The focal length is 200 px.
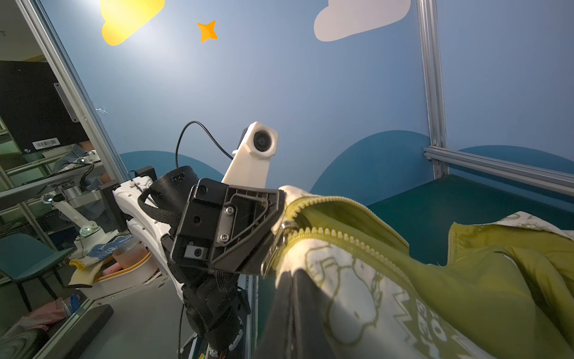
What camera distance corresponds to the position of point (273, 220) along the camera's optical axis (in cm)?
13.6

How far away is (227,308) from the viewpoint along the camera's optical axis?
357 millimetres

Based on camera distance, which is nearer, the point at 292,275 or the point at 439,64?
the point at 292,275

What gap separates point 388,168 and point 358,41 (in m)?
0.41

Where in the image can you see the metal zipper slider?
(276,245)

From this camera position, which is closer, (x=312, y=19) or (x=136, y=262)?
(x=312, y=19)

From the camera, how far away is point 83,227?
986mm

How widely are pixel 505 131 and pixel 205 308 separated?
791mm

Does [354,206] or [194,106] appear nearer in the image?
[354,206]

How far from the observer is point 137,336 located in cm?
47.5

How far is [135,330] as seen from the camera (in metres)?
0.49

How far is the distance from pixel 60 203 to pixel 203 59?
664mm

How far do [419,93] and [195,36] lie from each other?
72.7 centimetres

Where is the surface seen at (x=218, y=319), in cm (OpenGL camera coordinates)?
(-12.2, -25.5, -35.2)

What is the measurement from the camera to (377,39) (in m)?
0.63

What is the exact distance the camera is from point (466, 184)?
625 millimetres

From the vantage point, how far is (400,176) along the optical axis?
0.75 metres

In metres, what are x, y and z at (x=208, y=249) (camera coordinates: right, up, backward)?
(-0.069, -0.068, -0.174)
